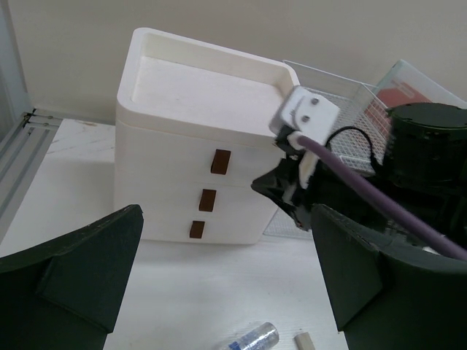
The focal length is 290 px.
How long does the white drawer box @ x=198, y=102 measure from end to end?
I make the white drawer box @ x=198, y=102 about 327 mm.
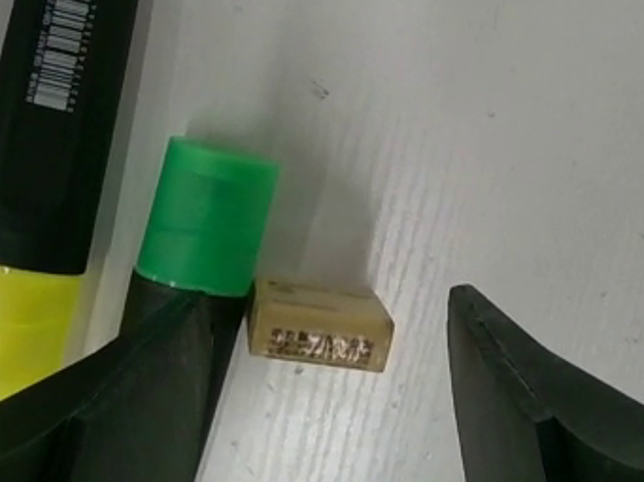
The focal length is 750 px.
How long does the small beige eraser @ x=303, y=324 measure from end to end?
I make the small beige eraser @ x=303, y=324 about 32 mm.
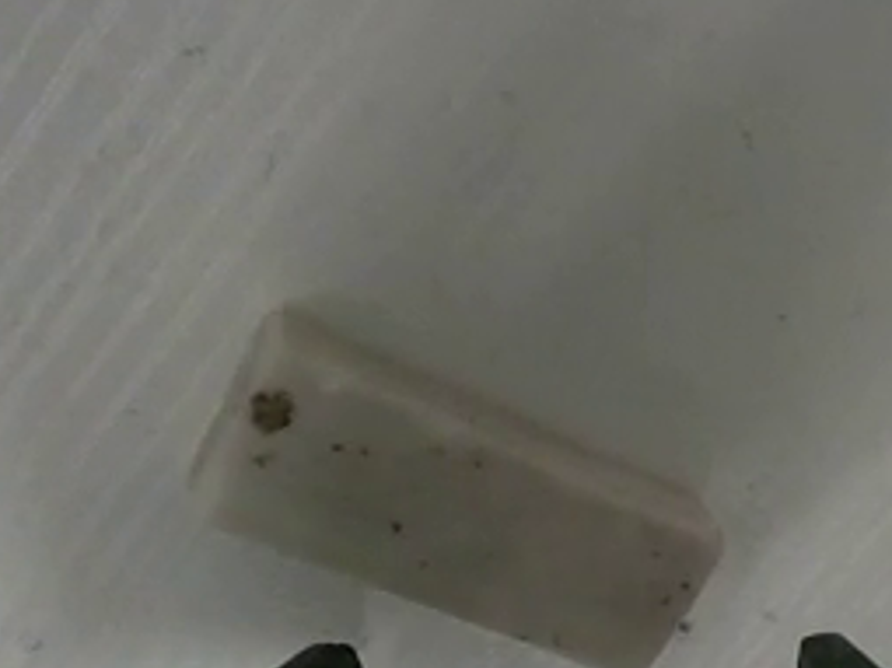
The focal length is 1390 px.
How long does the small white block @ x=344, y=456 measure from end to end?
I make the small white block @ x=344, y=456 about 54 mm.
